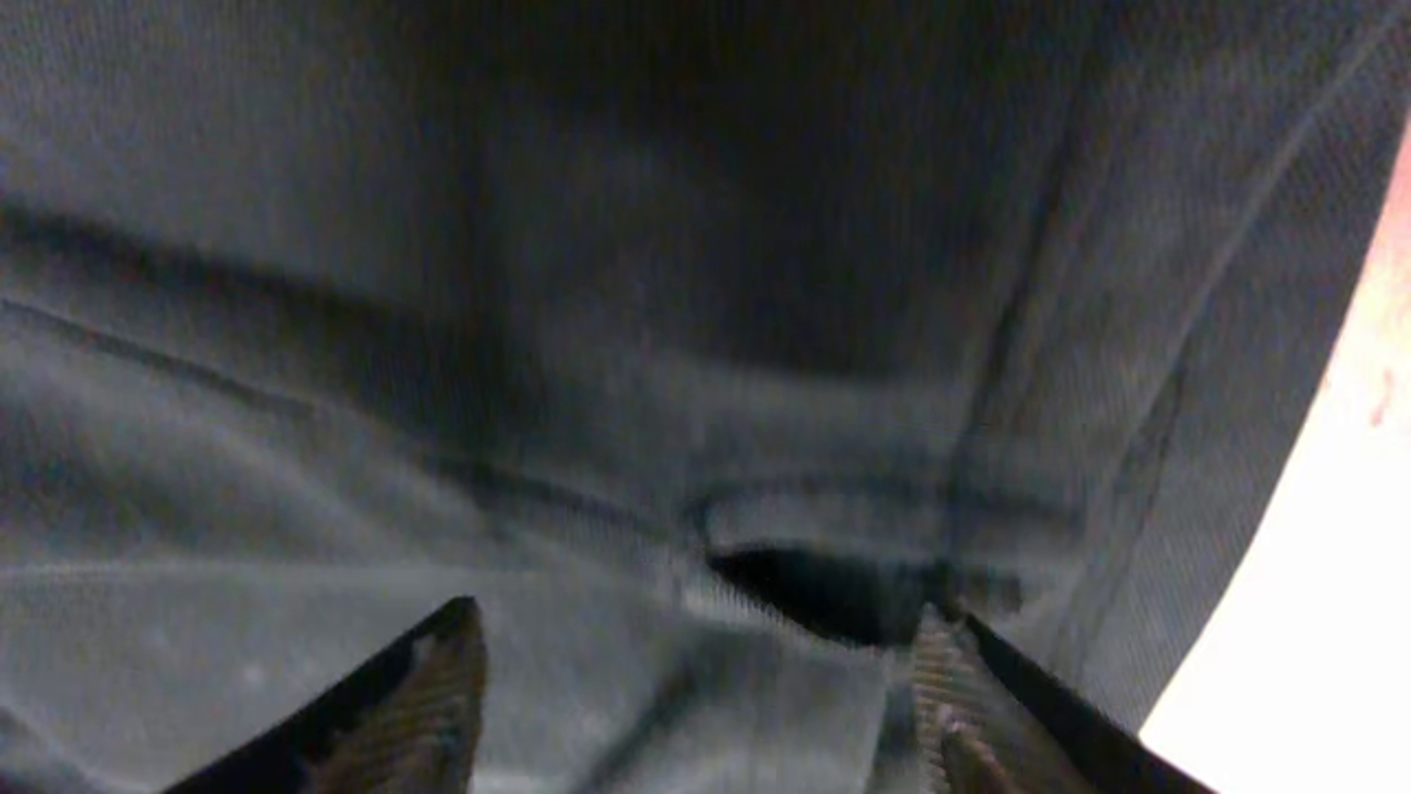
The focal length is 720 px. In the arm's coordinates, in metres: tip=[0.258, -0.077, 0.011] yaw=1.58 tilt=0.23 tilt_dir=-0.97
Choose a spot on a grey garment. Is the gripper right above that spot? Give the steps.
Grey garment: pixel (532, 307)
Where the gripper would land: (723, 547)
Offset right in the image: about -0.030 m
Offset up in the image: about 0.035 m
Image right, in the arm's axes = (cos(yaw), sin(yaw)) = (cos(1.58), sin(1.58)) = (-0.009, 1.000)
Image up, in the arm's axes = (-sin(yaw), cos(yaw)) = (-1.000, -0.009)
Move = offset right * image right + offset up * image up = -0.030 * (-0.009, 1.000) + 0.035 * (-1.000, -0.009) = (-0.035, -0.030) m
New position = tip + move = (0.258, -0.077) + (-0.035, -0.030) = (0.223, -0.107) m
Length of the move = sqrt((-0.035)^2 + (-0.030)^2) = 0.046 m
Lined up (within 0.02 m)? 0.046 >= 0.02, so no
